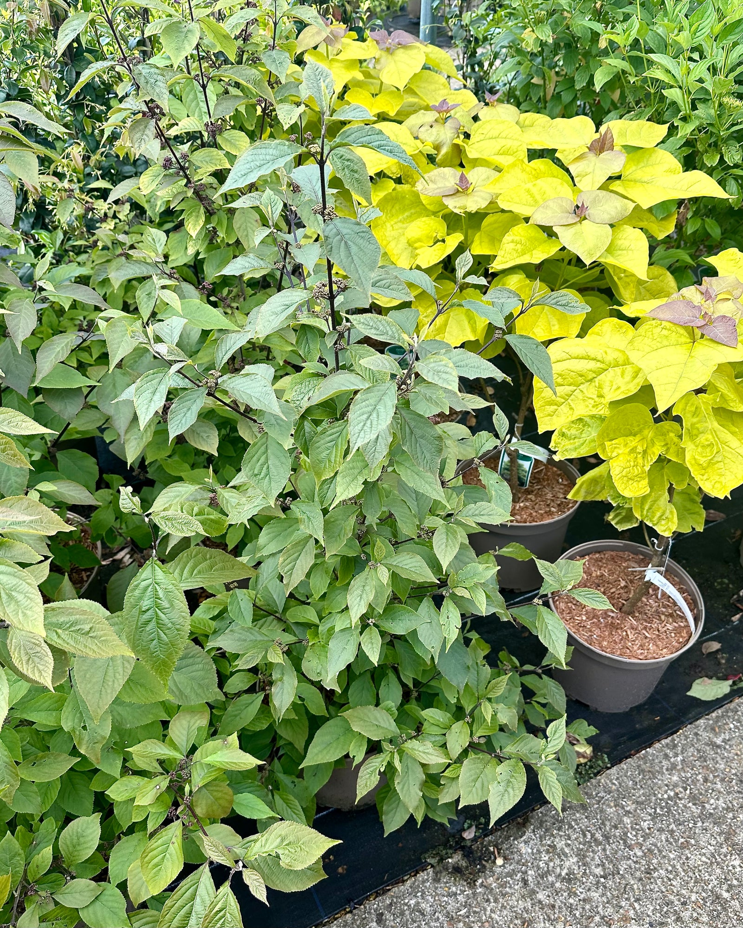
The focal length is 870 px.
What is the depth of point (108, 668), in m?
0.951
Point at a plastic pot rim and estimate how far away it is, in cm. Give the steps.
Pixel: (672, 570)
Opposite edges: (587, 542), (678, 655)
Size in pixels = sqrt((678 - 587)^2 + (655 - 542)^2) = 145 px
Actual size ≈ 27.0 cm
Depth = focal length * actual size / size in pixels = 870 * 27.0 / 145 = 162.0 cm
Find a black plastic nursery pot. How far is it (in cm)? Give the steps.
Pixel: (611, 669)
Opposite edges: (598, 710), (650, 552)
Size in pixels = sqrt((650 - 598)^2 + (710 - 552)^2) = 166 px
Actual size ≈ 30.0 cm
Depth = focal length * actual size / size in pixels = 870 * 30.0 / 166 = 157.2 cm
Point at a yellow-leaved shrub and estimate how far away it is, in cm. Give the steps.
Pixel: (510, 192)
Opposite edges: (309, 55), (673, 281)
Size in pixels = sqrt((673 - 309)^2 + (281 - 55)^2) = 428 px
Actual size ≈ 74.3 cm
Depth = focal length * actual size / size in pixels = 870 * 74.3 / 428 = 151.0 cm
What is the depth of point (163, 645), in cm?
94.7
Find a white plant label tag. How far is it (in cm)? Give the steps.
Pixel: (670, 593)
Opposite edges: (648, 568), (695, 629)
Size in pixels = sqrt((695 - 648)^2 + (629 - 568)^2) = 77 px
Actual size ≈ 13.2 cm
Depth = focal length * actual size / size in pixels = 870 * 13.2 / 77 = 149.1 cm
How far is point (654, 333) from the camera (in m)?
1.264
